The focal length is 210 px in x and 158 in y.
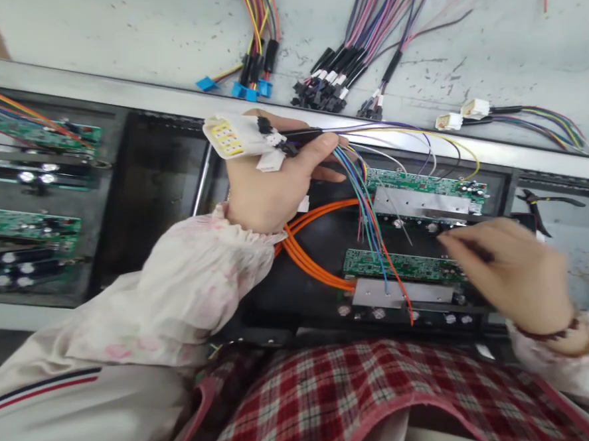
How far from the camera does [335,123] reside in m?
0.22

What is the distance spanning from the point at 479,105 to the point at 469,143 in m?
0.06

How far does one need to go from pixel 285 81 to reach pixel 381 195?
0.23 meters

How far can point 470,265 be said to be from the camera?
0.15 meters

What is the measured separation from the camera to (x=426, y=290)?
0.20 meters

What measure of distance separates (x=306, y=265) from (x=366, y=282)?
0.07 meters

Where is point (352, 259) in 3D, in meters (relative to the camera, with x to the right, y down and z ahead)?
(0.071, 0.064, 0.252)

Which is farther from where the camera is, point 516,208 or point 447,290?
point 516,208

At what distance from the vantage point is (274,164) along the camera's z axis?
0.485 feet

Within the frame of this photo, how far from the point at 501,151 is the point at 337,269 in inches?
11.92

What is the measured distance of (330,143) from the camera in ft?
0.55

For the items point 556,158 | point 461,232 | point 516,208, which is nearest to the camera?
point 461,232

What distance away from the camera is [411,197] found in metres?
0.20

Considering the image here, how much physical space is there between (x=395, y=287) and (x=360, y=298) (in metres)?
0.04

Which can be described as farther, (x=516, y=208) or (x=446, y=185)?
(x=516, y=208)

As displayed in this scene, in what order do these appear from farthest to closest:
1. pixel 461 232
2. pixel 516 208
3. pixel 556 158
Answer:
pixel 516 208
pixel 556 158
pixel 461 232

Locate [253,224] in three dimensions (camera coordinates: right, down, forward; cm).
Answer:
(-2.7, 0.4, 16.5)

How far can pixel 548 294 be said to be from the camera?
0.10 meters

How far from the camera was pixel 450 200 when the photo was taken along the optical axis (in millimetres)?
191

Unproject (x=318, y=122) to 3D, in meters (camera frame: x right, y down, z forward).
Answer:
(0.025, -0.140, 0.222)

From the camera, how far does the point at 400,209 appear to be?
0.671ft

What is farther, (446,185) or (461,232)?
(446,185)

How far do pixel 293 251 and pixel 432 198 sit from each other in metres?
0.17
